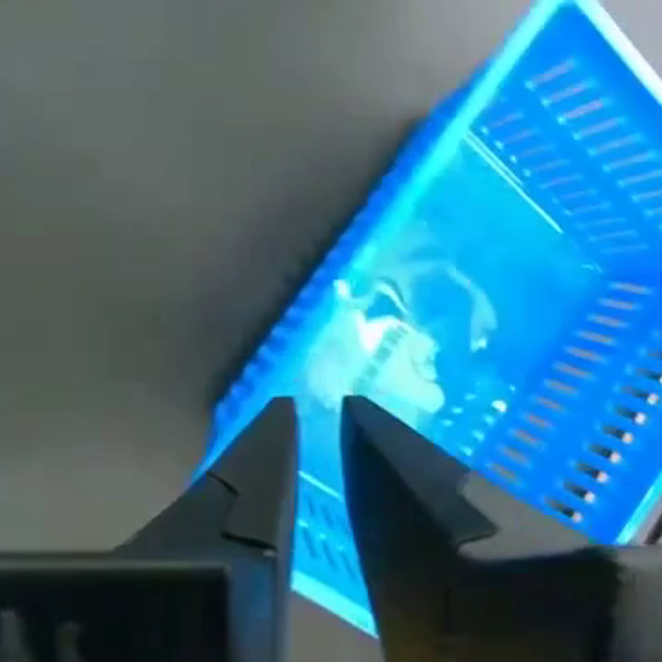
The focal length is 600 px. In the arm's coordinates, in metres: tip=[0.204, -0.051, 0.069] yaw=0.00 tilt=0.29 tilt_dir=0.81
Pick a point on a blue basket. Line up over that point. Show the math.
Blue basket: at (543, 296)
Going straight down, the gripper lands at: (258, 354)
Error right in the picture ≈ 0.096 m
Error up in the picture ≈ 0.016 m
Picture right, in the arm's axes = (cos(yaw), sin(yaw)) = (cos(0.00), sin(0.00)) = (1.000, 0.000)
Picture up, in the arm's axes = (-sin(yaw), cos(yaw)) = (0.000, 1.000)
Move = error right × picture right + error up × picture up = 0.096 × (1.000, 0.000) + 0.016 × (0.000, 1.000) = (0.096, 0.016) m
Target = tip + move = (0.204, -0.051) + (0.096, 0.016) = (0.300, -0.035) m
Distance to move = √(0.096² + 0.016²) = 0.097 m
Lined up before moving (within 0.02 m)? 0.097 ≥ 0.02, so no
